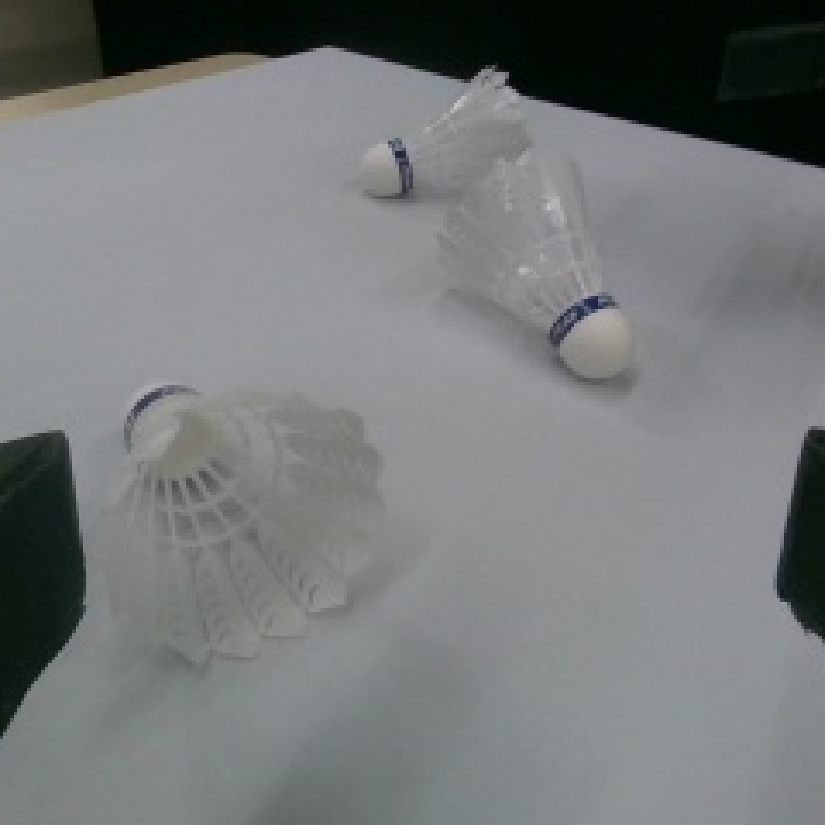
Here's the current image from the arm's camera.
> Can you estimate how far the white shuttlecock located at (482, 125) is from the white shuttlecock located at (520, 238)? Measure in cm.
11.8 centimeters
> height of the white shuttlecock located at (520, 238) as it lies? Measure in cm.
5.5 centimeters
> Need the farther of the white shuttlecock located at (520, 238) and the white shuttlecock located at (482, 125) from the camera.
The white shuttlecock located at (482, 125)
